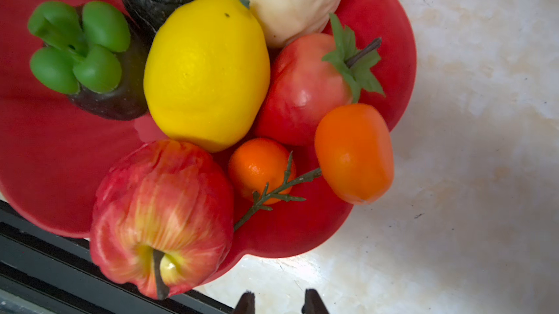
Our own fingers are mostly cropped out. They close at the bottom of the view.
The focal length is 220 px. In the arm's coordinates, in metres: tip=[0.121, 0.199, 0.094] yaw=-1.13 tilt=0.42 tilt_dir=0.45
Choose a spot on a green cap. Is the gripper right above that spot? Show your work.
Green cap: pixel (85, 57)
Where the gripper would land: (281, 240)
Gap right in the image ≈ -0.103 m
Gap up in the image ≈ 0.108 m
Image right, in the arm's axes = (cos(yaw), sin(yaw)) = (cos(-1.13), sin(-1.13)) = (0.427, -0.904)
Image up, in the arm's axes = (-sin(yaw), cos(yaw)) = (0.904, 0.427)
Move = gap right × image right + gap up × image up = -0.103 × (0.427, -0.904) + 0.108 × (0.904, 0.427) = (0.054, 0.139) m
New position = tip + move = (0.121, 0.199) + (0.054, 0.139) = (0.175, 0.338) m
Length of the move = √(0.054² + 0.139²) = 0.149 m
Lined up (within 0.02 m)? 0.149 ≥ 0.02, so no
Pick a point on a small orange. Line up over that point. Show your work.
Small orange: pixel (259, 167)
Where the gripper would land: (281, 240)
Gap right in the image ≈ -0.013 m
Gap up in the image ≈ 0.056 m
Image right, in the arm's axes = (cos(yaw), sin(yaw)) = (cos(-1.13), sin(-1.13)) = (0.427, -0.904)
Image up, in the arm's axes = (-sin(yaw), cos(yaw)) = (0.904, 0.427)
Move = gap right × image right + gap up × image up = -0.013 × (0.427, -0.904) + 0.056 × (0.904, 0.427) = (0.045, 0.036) m
New position = tip + move = (0.121, 0.199) + (0.045, 0.036) = (0.166, 0.235) m
Length of the move = √(0.045² + 0.036²) = 0.058 m
Already lined up (within 0.02 m)? 0.058 ≥ 0.02, so no
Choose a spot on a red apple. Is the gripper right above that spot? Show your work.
Red apple: pixel (163, 217)
Where the gripper would land: (281, 240)
Gap right in the image ≈ -0.046 m
Gap up in the image ≈ 0.037 m
Image right, in the arm's axes = (cos(yaw), sin(yaw)) = (cos(-1.13), sin(-1.13)) = (0.427, -0.904)
Image up, in the arm's axes = (-sin(yaw), cos(yaw)) = (0.904, 0.427)
Move = gap right × image right + gap up × image up = -0.046 × (0.427, -0.904) + 0.037 × (0.904, 0.427) = (0.014, 0.057) m
New position = tip + move = (0.121, 0.199) + (0.014, 0.057) = (0.135, 0.256) m
Length of the move = √(0.014² + 0.057²) = 0.059 m
Lined up (within 0.02 m)? 0.059 ≥ 0.02, so no
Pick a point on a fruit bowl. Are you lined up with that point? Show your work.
Fruit bowl: pixel (40, 153)
Where the gripper would land: (281, 240)
Gap right in the image ≈ -0.149 m
Gap up in the image ≈ 0.064 m
Image right, in the arm's axes = (cos(yaw), sin(yaw)) = (cos(-1.13), sin(-1.13)) = (0.427, -0.904)
Image up, in the arm's axes = (-sin(yaw), cos(yaw)) = (0.904, 0.427)
Move = gap right × image right + gap up × image up = -0.149 × (0.427, -0.904) + 0.064 × (0.904, 0.427) = (-0.006, 0.162) m
New position = tip + move = (0.121, 0.199) + (-0.006, 0.162) = (0.115, 0.361) m
Length of the move = √((-0.006)² + 0.162²) = 0.162 m
Lined up (within 0.02 m)? 0.162 ≥ 0.02, so no
